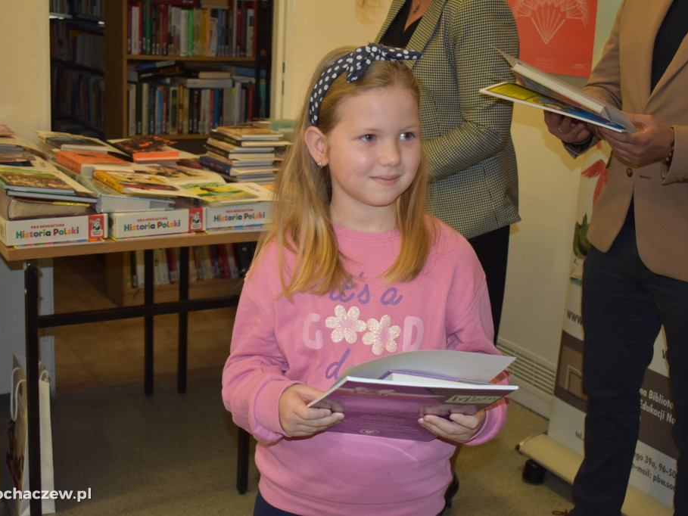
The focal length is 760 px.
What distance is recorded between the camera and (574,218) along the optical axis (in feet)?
9.16

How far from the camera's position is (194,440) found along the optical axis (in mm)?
2649

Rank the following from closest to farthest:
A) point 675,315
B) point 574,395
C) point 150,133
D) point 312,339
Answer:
point 312,339, point 675,315, point 574,395, point 150,133

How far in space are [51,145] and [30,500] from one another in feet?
3.76

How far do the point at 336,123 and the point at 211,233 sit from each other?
3.41ft

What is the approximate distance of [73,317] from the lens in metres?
2.16

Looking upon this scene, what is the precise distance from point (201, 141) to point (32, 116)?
169 cm

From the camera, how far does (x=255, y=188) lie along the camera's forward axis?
2.38 metres

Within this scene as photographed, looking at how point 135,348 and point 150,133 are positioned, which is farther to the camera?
point 150,133

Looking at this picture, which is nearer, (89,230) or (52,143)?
(89,230)

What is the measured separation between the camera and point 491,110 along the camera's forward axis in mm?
1855

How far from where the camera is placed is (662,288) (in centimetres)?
170

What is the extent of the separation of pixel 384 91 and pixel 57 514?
166 centimetres

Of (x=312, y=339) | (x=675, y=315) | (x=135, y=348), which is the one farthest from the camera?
(x=135, y=348)

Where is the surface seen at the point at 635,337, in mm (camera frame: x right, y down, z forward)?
(708, 194, 1856)

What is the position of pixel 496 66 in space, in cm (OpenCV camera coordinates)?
(36, -46, 182)

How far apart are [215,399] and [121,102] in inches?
73.2

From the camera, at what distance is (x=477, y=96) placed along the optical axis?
1867 millimetres

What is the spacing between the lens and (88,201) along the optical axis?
2.05 meters

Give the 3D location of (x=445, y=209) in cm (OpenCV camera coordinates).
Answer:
(27, -13, 200)

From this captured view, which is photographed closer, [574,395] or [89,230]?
[89,230]

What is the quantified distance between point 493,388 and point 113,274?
10.9 ft

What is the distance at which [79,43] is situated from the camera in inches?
202
